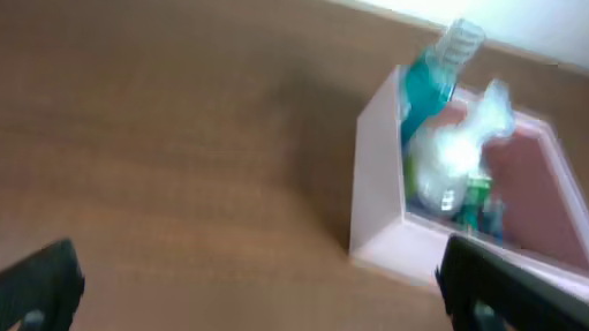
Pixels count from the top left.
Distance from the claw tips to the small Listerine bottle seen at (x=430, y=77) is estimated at 30.7 centimeters.
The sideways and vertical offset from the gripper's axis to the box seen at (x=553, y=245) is 29.8 centimeters right and 20.6 centimeters down.
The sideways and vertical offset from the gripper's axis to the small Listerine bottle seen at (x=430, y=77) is 15.5 centimeters right and 4.1 centimeters down.
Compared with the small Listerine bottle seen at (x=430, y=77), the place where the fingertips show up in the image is lower.
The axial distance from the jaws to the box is 21.7 centimeters.
